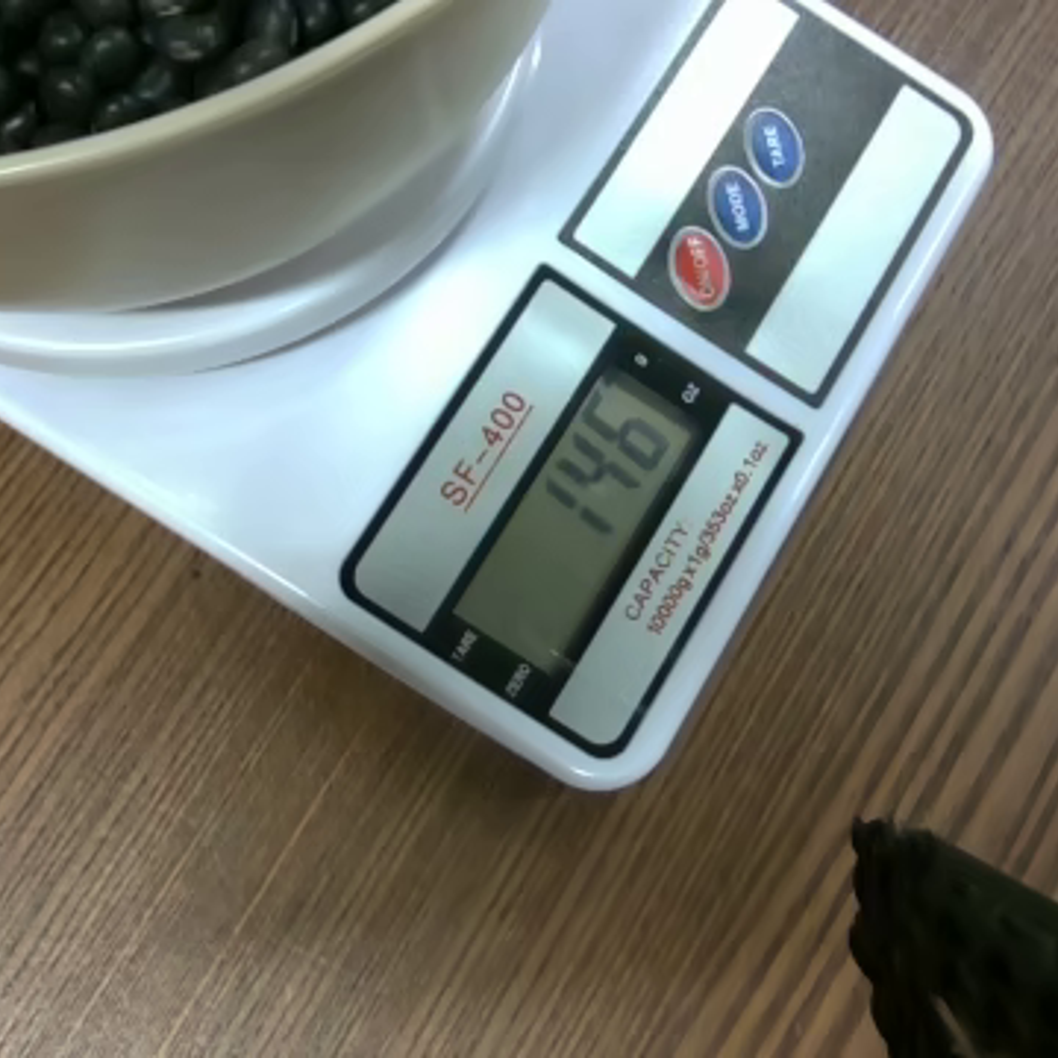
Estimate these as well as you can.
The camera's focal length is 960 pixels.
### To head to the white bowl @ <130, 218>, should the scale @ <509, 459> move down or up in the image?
up

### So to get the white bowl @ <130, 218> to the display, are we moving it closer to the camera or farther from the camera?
farther

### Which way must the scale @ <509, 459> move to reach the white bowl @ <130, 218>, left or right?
left

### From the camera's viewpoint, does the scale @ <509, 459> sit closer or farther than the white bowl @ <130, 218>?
farther

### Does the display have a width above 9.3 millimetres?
yep

